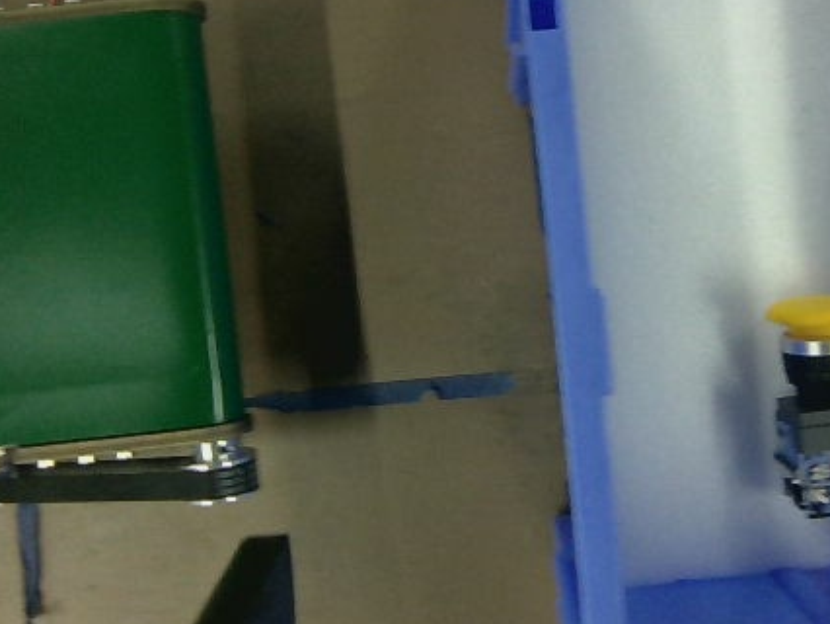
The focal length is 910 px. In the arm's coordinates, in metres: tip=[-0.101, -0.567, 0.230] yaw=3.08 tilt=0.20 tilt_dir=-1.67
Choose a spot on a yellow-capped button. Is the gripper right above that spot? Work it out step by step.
Yellow-capped button: at (819, 314)
Where the gripper would land: (524, 405)
Error right in the image: about 0.107 m
Error up in the image: about 0.038 m
Image right, in the arm's axes = (cos(yaw), sin(yaw)) = (cos(3.08), sin(3.08)) = (-0.998, 0.062)
Image up, in the arm's axes = (-sin(yaw), cos(yaw)) = (-0.062, -0.998)
Move = error right * image right + error up * image up = 0.107 * (-0.998, 0.062) + 0.038 * (-0.062, -0.998) = (-0.109, -0.031) m
Goal = tip + move = (-0.101, -0.567) + (-0.109, -0.031) = (-0.210, -0.598) m
Distance to move = sqrt((-0.109)^2 + (-0.031)^2) = 0.113 m
Lined up (within 0.02 m)? 0.113 >= 0.02, so no
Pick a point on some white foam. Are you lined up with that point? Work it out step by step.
White foam: at (780, 114)
Where the gripper would land: (524, 405)
Error right in the image: about 0.104 m
Error up in the image: about 0.118 m
Image right, in the arm's axes = (cos(yaw), sin(yaw)) = (cos(3.08), sin(3.08)) = (-0.998, 0.062)
Image up, in the arm's axes = (-sin(yaw), cos(yaw)) = (-0.062, -0.998)
Move = error right * image right + error up * image up = 0.104 * (-0.998, 0.062) + 0.118 * (-0.062, -0.998) = (-0.111, -0.111) m
Goal = tip + move = (-0.101, -0.567) + (-0.111, -0.111) = (-0.212, -0.678) m
Distance to move = sqrt((-0.111)^2 + (-0.111)^2) = 0.157 m
Lined up (within 0.02 m)? 0.157 >= 0.02, so no
